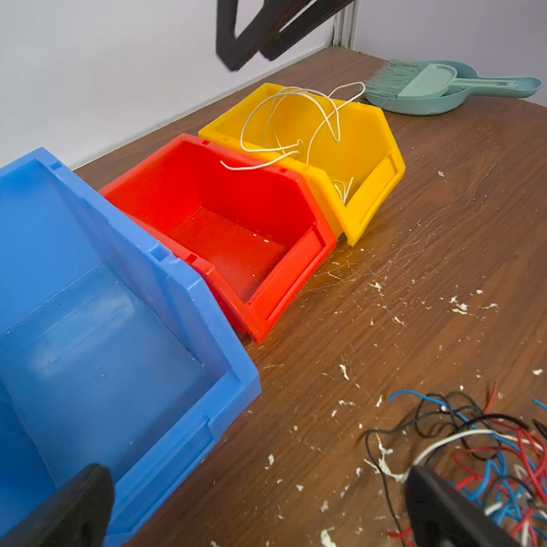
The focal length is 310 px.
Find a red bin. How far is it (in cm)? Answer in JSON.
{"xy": [242, 223], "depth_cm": 34.2}
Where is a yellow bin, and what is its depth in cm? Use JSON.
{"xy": [363, 158], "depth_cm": 34.0}
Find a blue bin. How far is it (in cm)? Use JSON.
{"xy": [38, 348], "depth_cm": 27.7}
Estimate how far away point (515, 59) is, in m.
0.452
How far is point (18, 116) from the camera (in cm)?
40.6
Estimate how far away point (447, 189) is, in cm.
35.6
